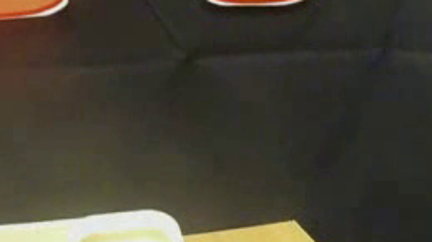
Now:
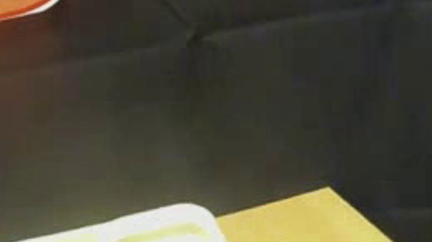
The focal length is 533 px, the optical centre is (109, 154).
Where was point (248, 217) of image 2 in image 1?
[212, 239]
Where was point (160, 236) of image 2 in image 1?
[126, 237]
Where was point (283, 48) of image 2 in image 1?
[267, 79]
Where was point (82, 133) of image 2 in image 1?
[65, 136]
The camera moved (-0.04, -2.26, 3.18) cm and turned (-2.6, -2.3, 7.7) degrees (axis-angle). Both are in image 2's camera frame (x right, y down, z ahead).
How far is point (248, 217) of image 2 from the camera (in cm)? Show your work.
Same point in image 1: (212, 239)
Lens distortion: too large to triangulate
Depth by eye ≈ 76.3 cm
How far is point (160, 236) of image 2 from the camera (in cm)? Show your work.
Same point in image 1: (126, 237)
Lens distortion: too large to triangulate
Depth by eye ≈ 47.6 cm
